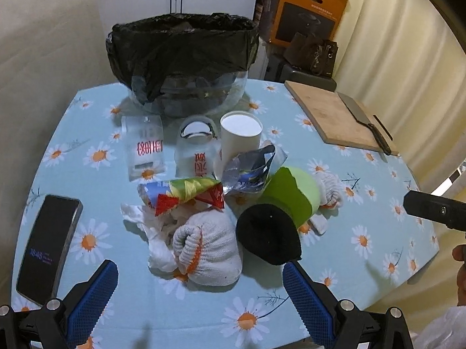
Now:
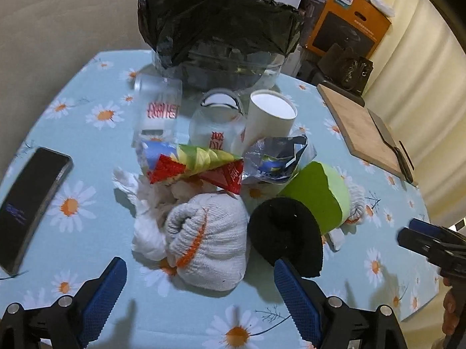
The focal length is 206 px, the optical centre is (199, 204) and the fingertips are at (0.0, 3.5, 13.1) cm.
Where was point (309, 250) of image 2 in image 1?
[288, 241]
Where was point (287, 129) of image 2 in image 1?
[257, 142]
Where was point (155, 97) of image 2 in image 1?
[140, 134]
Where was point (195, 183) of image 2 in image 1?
[188, 204]
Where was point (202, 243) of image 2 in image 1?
[202, 251]
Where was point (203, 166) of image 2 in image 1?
[191, 195]
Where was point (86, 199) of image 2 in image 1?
[101, 233]
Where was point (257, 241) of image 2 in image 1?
[246, 242]
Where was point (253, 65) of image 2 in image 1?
[219, 87]
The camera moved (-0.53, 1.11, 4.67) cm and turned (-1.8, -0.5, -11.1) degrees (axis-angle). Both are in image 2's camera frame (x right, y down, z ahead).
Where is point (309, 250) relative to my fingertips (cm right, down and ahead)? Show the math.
Match in image 1: (288, 241)
Lens distortion: too large to triangulate
Depth ≈ 13.8 cm
Right of the camera ≈ 8.4 cm
Down from the camera ≈ 3.5 cm
From the fingertips = (right, down, depth) − fingertips = (8.4, 3.5, 13.8) − (0.0, 3.5, 13.1) = (8.4, 0.0, 0.7) cm
Between the fingers? no
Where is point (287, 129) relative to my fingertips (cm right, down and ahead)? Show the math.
Match in image 1: (257, 142)
Lens distortion: too large to triangulate
Depth ≈ 19.4 cm
Right of the camera ≈ 9.4 cm
Down from the camera ≈ -8.0 cm
From the fingertips = (right, down, depth) − fingertips = (9.4, -8.0, 19.4) − (0.0, 3.5, 13.1) = (9.4, -11.5, 6.3) cm
Between the fingers? no
